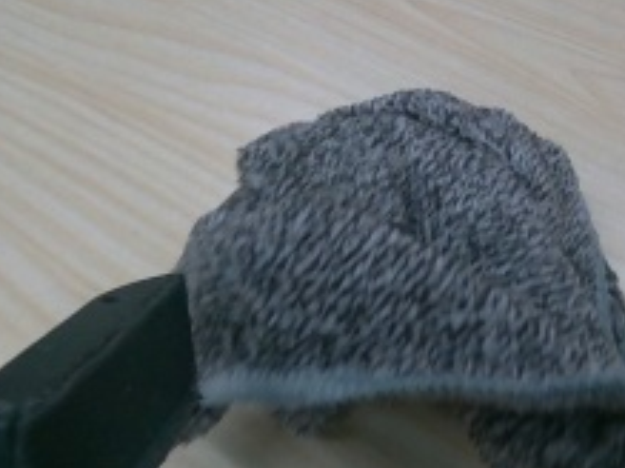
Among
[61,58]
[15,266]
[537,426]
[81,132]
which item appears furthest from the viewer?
[61,58]

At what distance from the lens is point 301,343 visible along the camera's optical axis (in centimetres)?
11.0

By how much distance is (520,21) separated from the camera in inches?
9.33

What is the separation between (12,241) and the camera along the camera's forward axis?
21.7cm

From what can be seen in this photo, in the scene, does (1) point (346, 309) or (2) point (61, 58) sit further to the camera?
(2) point (61, 58)

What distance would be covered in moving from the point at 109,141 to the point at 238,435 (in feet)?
0.387

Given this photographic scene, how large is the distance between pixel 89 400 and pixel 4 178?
0.184 meters

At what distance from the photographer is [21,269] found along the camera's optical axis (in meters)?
0.210

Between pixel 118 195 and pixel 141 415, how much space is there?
5.97 inches

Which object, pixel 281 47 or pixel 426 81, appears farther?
pixel 281 47

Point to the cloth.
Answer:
[423,266]

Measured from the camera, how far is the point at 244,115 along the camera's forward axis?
0.231 metres

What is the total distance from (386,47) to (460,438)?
150 mm

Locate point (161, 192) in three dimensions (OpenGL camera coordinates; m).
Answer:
(-0.048, 0.013, -0.218)

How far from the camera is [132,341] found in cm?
7.7

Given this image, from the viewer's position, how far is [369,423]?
0.165 m

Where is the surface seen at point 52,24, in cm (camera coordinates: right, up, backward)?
(-10.1, 8.4, -27.3)

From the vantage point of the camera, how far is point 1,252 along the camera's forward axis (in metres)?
0.215
